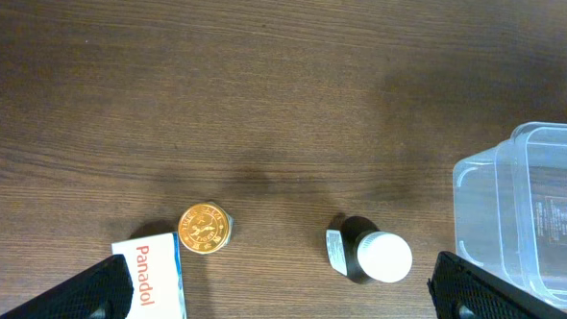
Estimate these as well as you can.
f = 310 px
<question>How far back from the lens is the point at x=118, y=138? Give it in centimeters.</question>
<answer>Approx. 30.6 centimeters</answer>
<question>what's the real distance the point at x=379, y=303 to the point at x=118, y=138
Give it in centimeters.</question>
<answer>Approx. 29.7 centimeters</answer>
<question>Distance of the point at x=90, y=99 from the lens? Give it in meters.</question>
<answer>Approx. 0.312 meters</answer>
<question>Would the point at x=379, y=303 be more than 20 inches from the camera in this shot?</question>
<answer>No</answer>
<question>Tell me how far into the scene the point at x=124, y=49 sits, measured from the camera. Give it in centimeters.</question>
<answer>Approx. 32.7 centimeters</answer>
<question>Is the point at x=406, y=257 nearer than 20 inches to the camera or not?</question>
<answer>Yes</answer>
